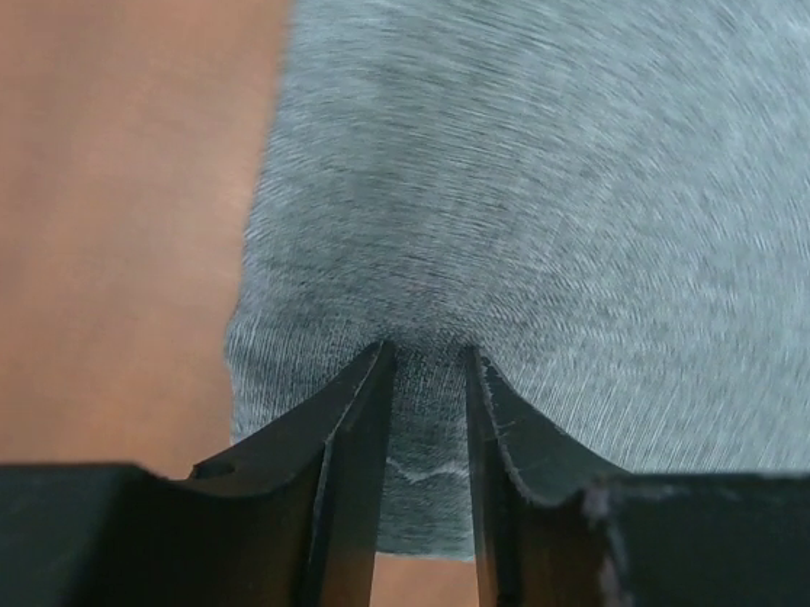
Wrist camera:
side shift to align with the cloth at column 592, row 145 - Right 4.0 cm.
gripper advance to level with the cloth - 3.1 cm.
